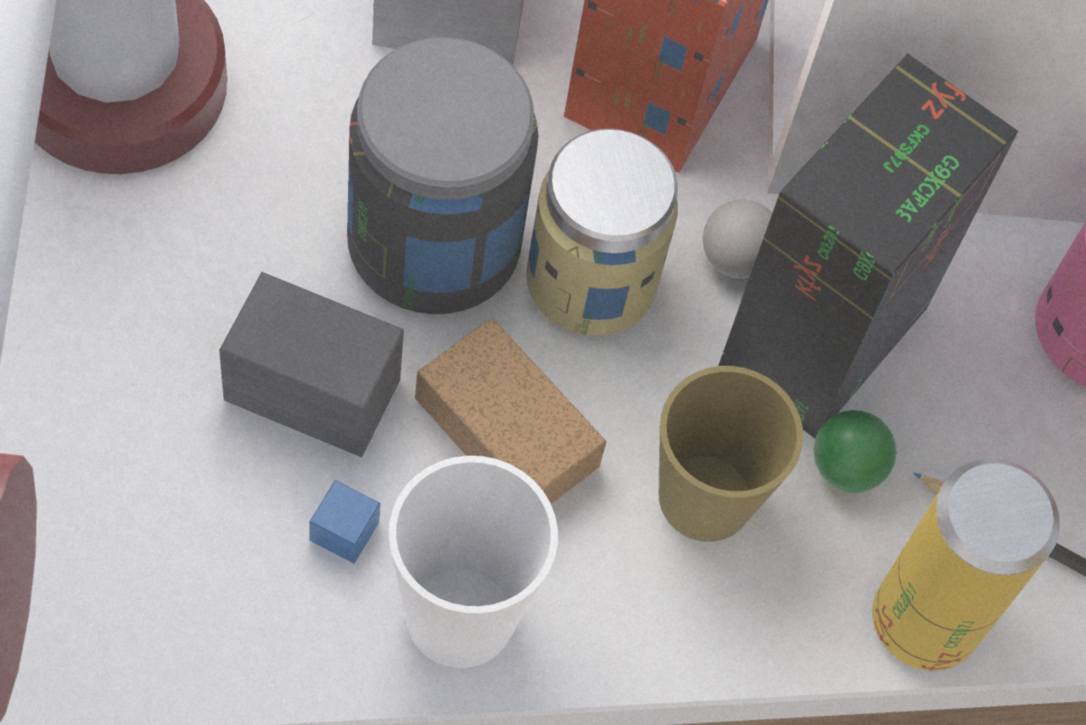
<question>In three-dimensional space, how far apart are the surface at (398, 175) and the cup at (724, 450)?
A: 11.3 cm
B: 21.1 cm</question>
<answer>B</answer>
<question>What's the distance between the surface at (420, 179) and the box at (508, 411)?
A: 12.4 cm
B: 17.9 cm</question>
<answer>A</answer>
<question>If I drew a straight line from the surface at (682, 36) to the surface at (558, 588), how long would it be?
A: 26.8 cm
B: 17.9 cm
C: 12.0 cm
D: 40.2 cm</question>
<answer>A</answer>
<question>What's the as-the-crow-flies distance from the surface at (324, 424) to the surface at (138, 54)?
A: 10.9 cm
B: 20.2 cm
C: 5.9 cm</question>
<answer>B</answer>
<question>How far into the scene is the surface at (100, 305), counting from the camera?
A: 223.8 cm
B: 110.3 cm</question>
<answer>B</answer>
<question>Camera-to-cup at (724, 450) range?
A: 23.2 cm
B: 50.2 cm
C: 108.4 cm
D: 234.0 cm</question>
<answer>C</answer>
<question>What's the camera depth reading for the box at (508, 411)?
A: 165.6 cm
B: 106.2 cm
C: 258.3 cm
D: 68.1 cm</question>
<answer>B</answer>
